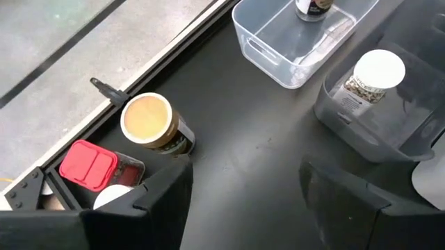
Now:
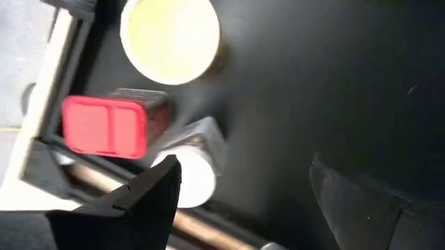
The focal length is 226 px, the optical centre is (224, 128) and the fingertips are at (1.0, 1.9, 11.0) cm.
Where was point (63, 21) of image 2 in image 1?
[104, 104]
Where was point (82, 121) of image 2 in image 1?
[77, 155]
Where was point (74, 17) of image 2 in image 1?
[111, 103]
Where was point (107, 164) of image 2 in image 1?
[69, 196]
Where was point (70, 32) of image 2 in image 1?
[104, 110]
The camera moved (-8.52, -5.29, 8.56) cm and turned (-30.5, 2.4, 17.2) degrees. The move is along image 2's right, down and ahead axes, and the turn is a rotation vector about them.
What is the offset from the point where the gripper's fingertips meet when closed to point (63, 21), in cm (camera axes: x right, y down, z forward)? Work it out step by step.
In image 1: (104, 104)
Lens distortion: small
Without the rotation = (104, 104) rotated by (30.5, -2.4, -17.2) degrees = (46, 12)
Parallax in x = 46 - 63 = -17 px
Pixels from centre = 46 - 224 = -178 px
Depth = (focal length * move right - pixels from centre * move ahead) / parallax = (226 * (-8.52) - (-178) * 8.56) / (-17) = (-1925.52 - (-1523.68)) / (-17) = -401.84 / (-17) = 23.6 cm
Right of the camera ≈ -17.0 cm
Down from the camera ≈ -11.4 cm
Offset = (right, down, depth) - fingertips = (-17.0, -11.4, 23.6) - (1.0, 1.9, 11.0) = (-18.0, -13.3, 12.6) cm
Between the fingers? no
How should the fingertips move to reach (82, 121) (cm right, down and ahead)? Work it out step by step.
In image 1: (77, 155)
Lens distortion: small
Without the rotation = (77, 155) rotated by (30.5, -2.4, -17.2) degrees = (56, 79)
Parallax in y = 79 - 121 = -42 px
Pixels from centre = 79 - 128 = -49 px
Depth = (focal length * move down - pixels from centre * move ahead) / parallax = (226 * (-5.29) - (-49) * 8.56) / (-42) = (-1195.54 - (-419.44)) / (-42) = -776.1 / (-42) = 18.5 cm
Right of the camera = (x - centre x) * depth / focal length = (82 - 224) * 18.5 / 226 = -11.6 cm
Down from the camera = (y - centre y) * depth / focal length = (121 - 128) * 18.5 / 226 = -0.6 cm
Offset = (right, down, depth) - fingertips = (-11.6, -0.6, 18.5) - (1.0, 1.9, 11.0) = (-12.6, -2.5, 7.5) cm
Between the fingers? no
